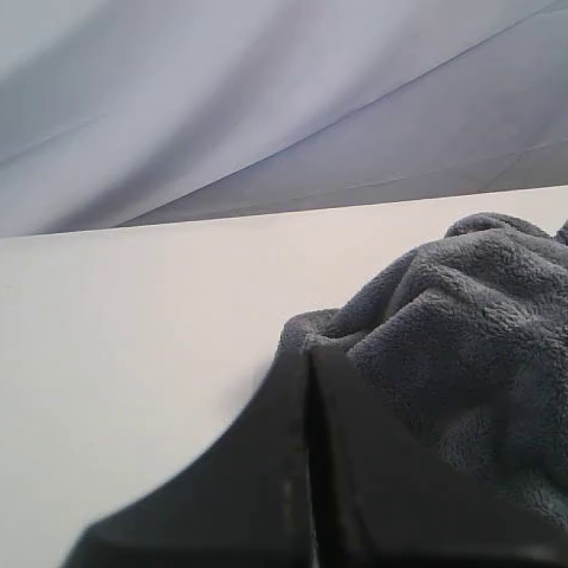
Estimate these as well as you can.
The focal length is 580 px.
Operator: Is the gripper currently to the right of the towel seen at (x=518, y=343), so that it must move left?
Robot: no
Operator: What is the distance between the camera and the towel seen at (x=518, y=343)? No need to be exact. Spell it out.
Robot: twelve inches
